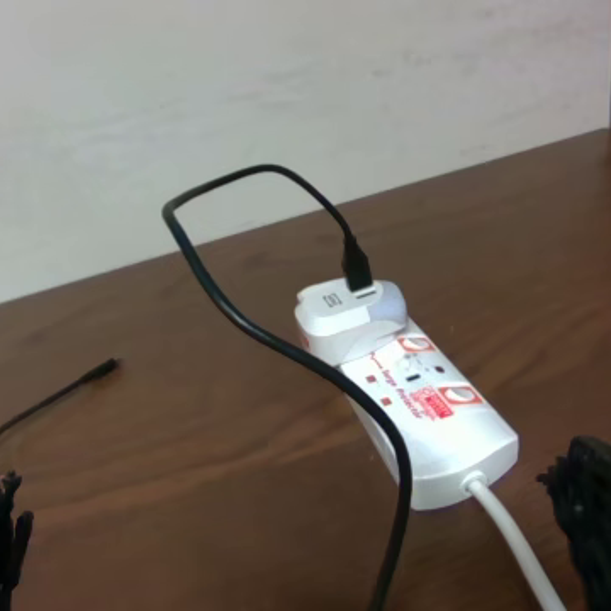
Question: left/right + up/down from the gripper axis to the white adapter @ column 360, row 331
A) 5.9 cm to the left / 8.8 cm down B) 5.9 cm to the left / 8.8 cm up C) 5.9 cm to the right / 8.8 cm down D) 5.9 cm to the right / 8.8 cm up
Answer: C)

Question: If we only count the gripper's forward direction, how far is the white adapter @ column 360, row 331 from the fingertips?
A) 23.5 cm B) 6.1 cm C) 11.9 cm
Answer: A)

